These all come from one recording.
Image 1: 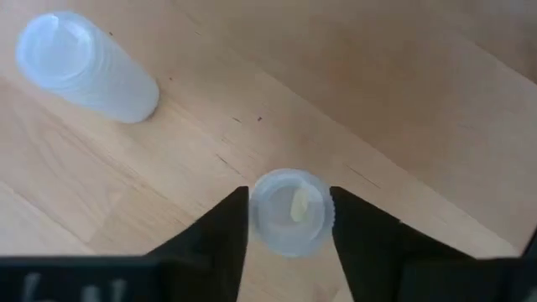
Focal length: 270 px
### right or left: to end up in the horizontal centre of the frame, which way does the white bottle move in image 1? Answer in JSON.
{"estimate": "right"}

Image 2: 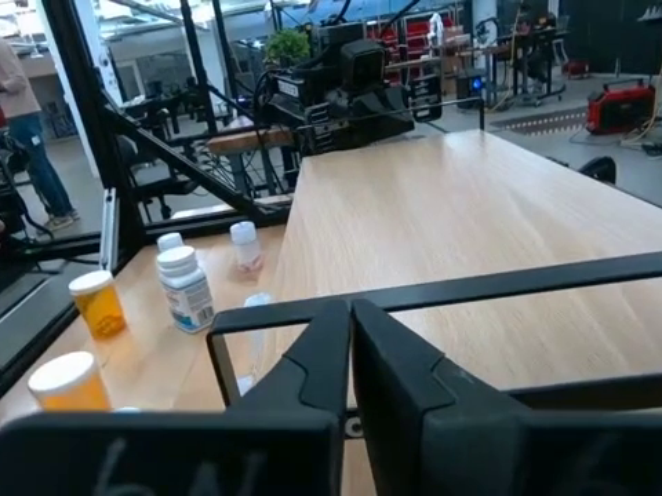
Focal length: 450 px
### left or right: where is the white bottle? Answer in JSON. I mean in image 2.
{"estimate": "left"}

